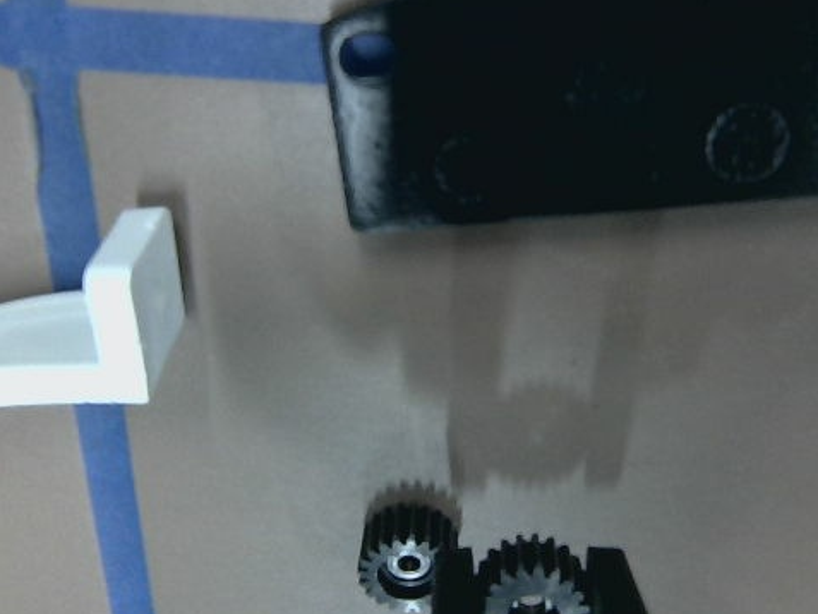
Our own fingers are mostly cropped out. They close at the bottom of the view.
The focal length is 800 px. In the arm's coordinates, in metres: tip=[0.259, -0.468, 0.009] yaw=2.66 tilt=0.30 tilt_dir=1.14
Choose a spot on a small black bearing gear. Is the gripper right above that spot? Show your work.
Small black bearing gear: at (529, 613)
Where the gripper would land: (529, 597)
Error right in the image ≈ -0.001 m
Error up in the image ≈ 0.008 m (measured parallel to the ground, though from here the point appears below the landing spot)
Image right, in the arm's axes = (cos(yaw), sin(yaw)) = (cos(2.66), sin(2.66)) = (-0.886, 0.463)
Image up, in the arm's axes = (-sin(yaw), cos(yaw)) = (-0.463, -0.886)
Move = error right × image right + error up × image up = -0.001 × (-0.886, 0.463) + 0.008 × (-0.463, -0.886) = (-0.003, -0.008) m
Target = tip + move = (0.259, -0.468) + (-0.003, -0.008) = (0.256, -0.476) m
Distance to move = √((-0.003)² + (-0.008)²) = 0.009 m
Lined up (within 0.02 m)? 0.009 < 0.02, so yes
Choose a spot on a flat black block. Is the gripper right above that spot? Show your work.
Flat black block: at (609, 78)
Where the gripper would land: (529, 597)
Error right in the image ≈ 0.013 m
Error up in the image ≈ 0.100 m
Image right, in the arm's axes = (cos(yaw), sin(yaw)) = (cos(2.66), sin(2.66)) = (-0.886, 0.463)
Image up, in the arm's axes = (-sin(yaw), cos(yaw)) = (-0.463, -0.886)
Move = error right × image right + error up × image up = 0.013 × (-0.886, 0.463) + 0.100 × (-0.463, -0.886) = (-0.058, -0.083) m
Target = tip + move = (0.259, -0.468) + (-0.058, -0.083) = (0.201, -0.551) m
Distance to move = √((-0.058)² + (-0.083)²) = 0.101 m
Lined up (within 0.02 m)? 0.101 ≥ 0.02, so no
